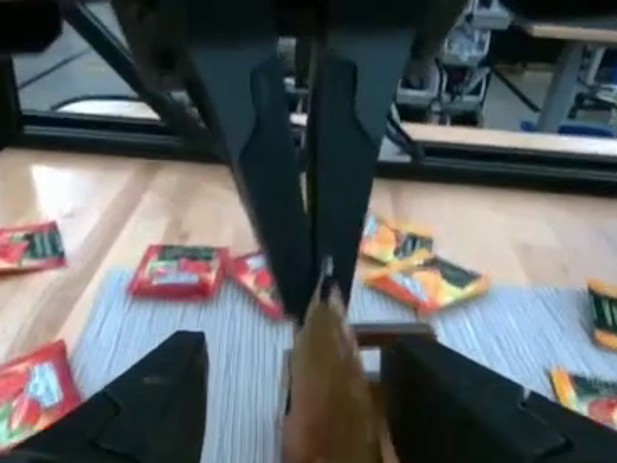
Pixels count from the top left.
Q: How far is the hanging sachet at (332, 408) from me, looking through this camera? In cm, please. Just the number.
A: 9.1
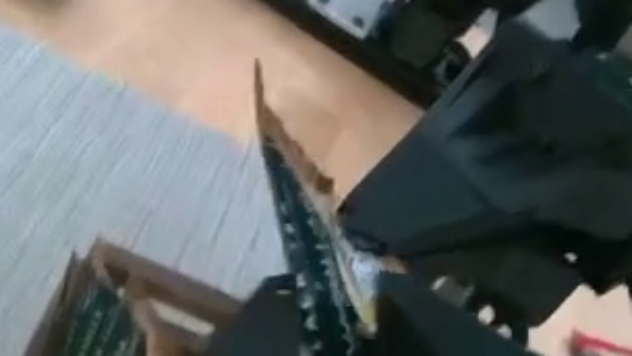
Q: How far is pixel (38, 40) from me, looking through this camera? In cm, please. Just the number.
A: 35.5
